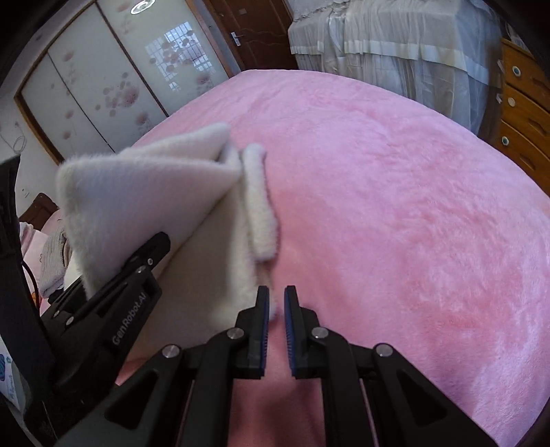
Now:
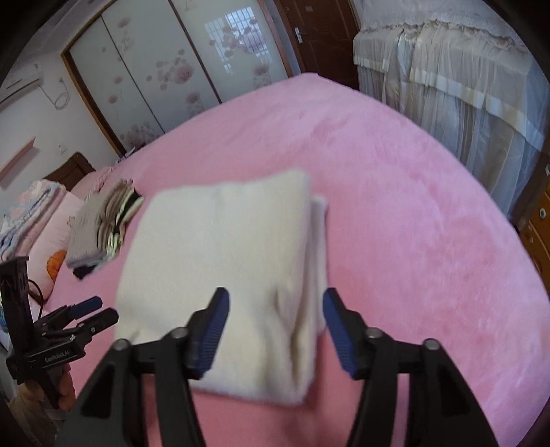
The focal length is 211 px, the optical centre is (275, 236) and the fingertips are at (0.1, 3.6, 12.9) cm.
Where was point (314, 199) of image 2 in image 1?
[250, 147]
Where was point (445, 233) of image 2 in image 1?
[393, 140]
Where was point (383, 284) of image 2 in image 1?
[333, 190]
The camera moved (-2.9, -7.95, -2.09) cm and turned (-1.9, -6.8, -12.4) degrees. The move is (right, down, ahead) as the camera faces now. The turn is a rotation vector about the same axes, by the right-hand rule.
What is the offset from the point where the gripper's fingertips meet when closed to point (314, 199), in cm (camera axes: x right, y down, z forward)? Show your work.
In image 1: (250, 147)
Lens distortion: too large to triangulate
Depth by eye ≈ 28.6 cm
Right of the camera ≈ 5.5 cm
Down from the camera ≈ -5.1 cm
From the fingertips = (right, down, depth) - fingertips = (5.5, -5.1, 28.6) - (0.1, 3.6, 12.9) = (5.4, -8.7, 15.7) cm
Would closing now pinch that exact spot? no
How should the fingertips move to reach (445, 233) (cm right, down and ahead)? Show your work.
In image 1: (393, 140)
Lens distortion: too large to triangulate
Depth by eye ≈ 19.4 cm
Right of the camera ≈ 20.7 cm
Down from the camera ≈ -0.4 cm
From the fingertips = (right, down, depth) - fingertips = (20.7, -0.4, 19.4) - (0.1, 3.6, 12.9) = (20.6, -4.0, 6.5) cm
Would closing now pinch that exact spot? no
